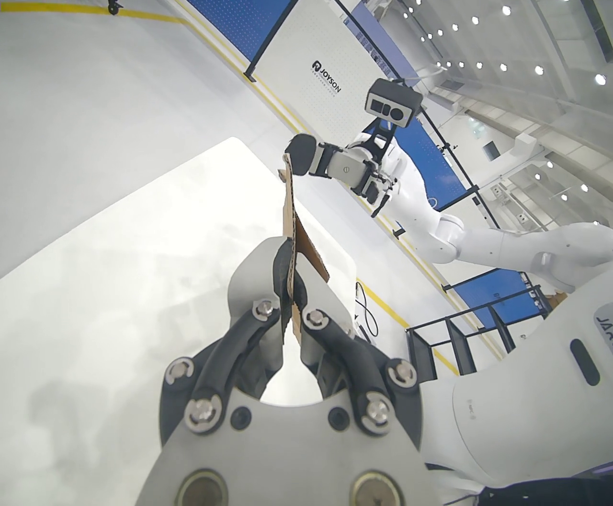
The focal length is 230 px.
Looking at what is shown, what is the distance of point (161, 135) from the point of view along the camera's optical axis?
130.2cm

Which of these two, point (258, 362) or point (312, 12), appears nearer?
point (258, 362)

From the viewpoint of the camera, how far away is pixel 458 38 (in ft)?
13.286

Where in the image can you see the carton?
(289, 225)

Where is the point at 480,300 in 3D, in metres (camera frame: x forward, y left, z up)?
(3.336, -2.816, -0.659)

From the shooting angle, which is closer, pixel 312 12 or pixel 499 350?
pixel 312 12

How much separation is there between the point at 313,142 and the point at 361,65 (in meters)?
2.758

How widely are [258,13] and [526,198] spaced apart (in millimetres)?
5470

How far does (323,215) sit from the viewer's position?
2.239m

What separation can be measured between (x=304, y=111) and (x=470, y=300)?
3.576 meters

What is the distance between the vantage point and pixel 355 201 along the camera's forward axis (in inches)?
117.02

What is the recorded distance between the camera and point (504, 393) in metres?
0.395

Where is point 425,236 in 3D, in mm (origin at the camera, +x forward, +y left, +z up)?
(509, -299, 46)

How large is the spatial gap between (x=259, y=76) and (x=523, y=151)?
4.946 meters

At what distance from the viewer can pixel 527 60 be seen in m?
3.211

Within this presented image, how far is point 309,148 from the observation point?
328 mm

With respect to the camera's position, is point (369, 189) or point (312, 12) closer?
point (369, 189)

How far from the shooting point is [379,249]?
269.3 cm
